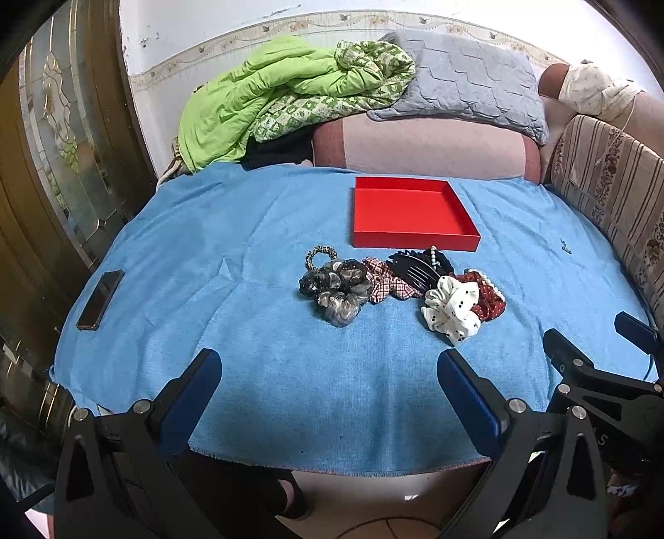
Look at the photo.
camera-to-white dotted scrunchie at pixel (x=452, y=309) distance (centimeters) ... 26
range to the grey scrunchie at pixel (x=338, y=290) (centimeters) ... 33
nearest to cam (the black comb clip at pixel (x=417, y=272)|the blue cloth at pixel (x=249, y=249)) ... black comb clip
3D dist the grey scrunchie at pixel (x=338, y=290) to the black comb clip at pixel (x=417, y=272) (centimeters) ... 11
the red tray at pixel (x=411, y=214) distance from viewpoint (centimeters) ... 52
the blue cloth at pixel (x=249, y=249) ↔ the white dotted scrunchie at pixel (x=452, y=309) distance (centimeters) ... 36
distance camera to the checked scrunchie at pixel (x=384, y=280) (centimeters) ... 35
